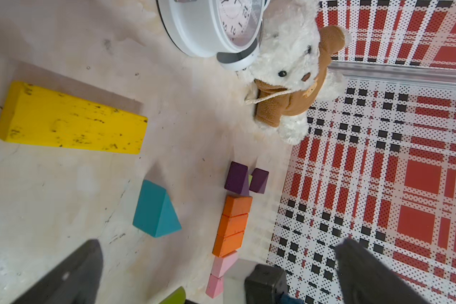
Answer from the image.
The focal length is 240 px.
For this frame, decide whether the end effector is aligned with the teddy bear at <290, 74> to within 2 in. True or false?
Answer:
False
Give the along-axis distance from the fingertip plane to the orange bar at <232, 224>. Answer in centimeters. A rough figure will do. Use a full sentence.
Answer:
Ignoring sideways offset, the orange bar at <232, 224> is ahead of the fingertips along the approach axis by 22 cm.
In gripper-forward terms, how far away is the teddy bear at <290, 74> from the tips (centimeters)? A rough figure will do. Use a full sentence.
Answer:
Along the tool axis, the teddy bear at <290, 74> sits beyond the tool tip by 26 cm.
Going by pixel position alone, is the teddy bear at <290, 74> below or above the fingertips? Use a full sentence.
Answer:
In the image, the teddy bear at <290, 74> is above the fingertips.
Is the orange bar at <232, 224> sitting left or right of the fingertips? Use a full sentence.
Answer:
To center on the orange bar at <232, 224>, the arm must translate right.
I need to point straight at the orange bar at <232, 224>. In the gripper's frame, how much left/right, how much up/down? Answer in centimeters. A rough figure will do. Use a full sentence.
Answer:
Aligning the claw with the orange bar at <232, 224> in the end effector's frame takes 2 cm to the right and 24 cm down.
